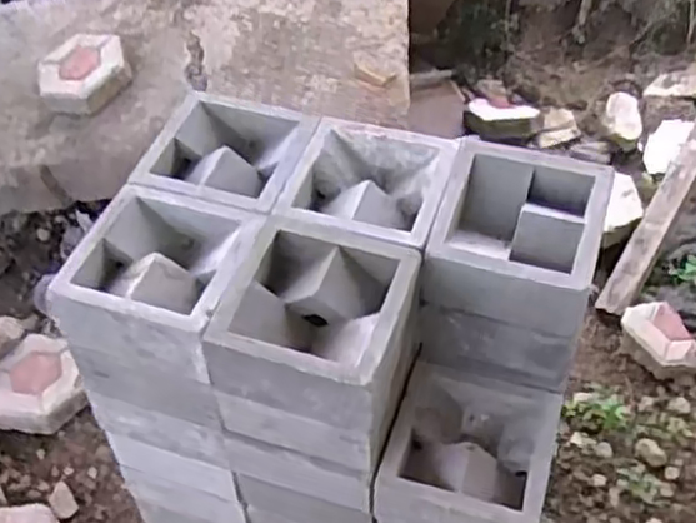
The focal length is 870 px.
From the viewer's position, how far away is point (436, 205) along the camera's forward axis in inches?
41.84

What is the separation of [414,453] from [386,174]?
37.6 centimetres

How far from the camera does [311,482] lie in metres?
1.128

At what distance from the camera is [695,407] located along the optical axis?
5.200 feet

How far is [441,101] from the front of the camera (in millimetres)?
2155

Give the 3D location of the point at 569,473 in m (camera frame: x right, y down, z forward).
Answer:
(0.396, 0.379, 1.546)

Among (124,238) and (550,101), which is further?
(550,101)

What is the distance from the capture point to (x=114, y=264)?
1.082 metres

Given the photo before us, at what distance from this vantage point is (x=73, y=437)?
1654mm

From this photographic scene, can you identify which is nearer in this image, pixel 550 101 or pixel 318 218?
pixel 318 218

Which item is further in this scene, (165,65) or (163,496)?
(165,65)

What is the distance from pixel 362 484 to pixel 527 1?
1.540 meters

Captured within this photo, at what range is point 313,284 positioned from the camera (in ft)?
3.393

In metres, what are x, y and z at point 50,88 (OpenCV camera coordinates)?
(-0.644, -0.375, 1.877)

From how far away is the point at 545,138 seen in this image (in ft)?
6.848

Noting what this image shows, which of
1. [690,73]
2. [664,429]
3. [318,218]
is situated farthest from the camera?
[690,73]

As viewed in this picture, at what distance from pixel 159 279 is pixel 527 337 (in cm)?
45.7

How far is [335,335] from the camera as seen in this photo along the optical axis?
3.306 feet

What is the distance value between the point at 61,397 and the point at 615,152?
133.6 centimetres

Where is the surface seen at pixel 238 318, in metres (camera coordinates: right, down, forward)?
(-0.123, 0.064, 0.968)

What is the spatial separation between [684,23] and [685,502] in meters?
1.141

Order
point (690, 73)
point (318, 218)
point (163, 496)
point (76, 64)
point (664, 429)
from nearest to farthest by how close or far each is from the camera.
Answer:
point (318, 218)
point (163, 496)
point (664, 429)
point (76, 64)
point (690, 73)

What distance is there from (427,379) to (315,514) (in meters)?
0.251
